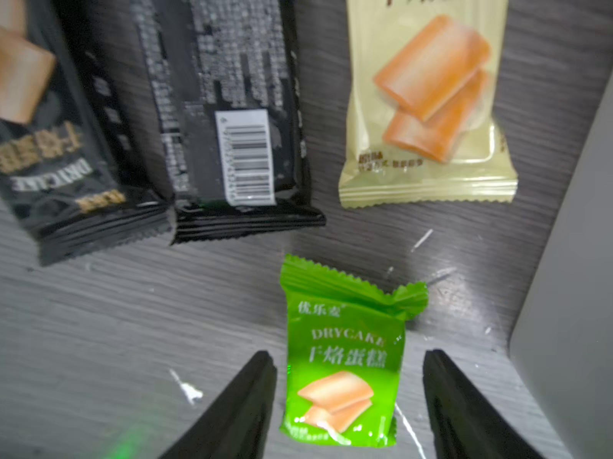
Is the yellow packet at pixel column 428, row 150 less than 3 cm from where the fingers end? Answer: no
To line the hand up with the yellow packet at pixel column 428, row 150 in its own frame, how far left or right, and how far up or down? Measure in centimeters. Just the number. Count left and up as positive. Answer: [-2.5, 7.2]
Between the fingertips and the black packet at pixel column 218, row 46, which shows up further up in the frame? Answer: the black packet at pixel column 218, row 46
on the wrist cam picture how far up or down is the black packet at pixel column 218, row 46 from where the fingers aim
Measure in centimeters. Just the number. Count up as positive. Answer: 9.7
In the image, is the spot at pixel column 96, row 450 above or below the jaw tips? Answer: below
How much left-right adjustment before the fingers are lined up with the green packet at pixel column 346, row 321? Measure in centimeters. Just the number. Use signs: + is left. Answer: -0.2
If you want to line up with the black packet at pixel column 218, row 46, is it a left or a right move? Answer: left
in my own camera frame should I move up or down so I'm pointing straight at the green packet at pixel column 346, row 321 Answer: up
